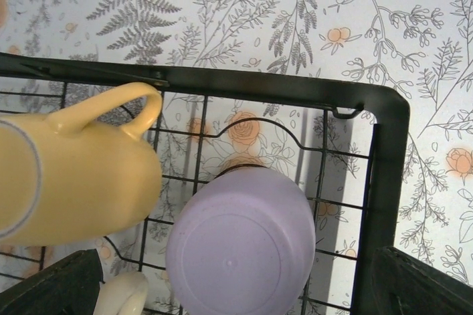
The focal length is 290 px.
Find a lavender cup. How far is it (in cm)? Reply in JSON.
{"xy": [242, 242], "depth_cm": 10.7}
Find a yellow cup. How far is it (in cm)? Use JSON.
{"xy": [53, 174], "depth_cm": 13.0}
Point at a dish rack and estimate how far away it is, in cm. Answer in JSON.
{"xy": [338, 99], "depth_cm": 19.1}
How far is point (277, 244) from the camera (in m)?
0.105
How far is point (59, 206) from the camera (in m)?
0.135
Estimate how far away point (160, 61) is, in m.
0.256
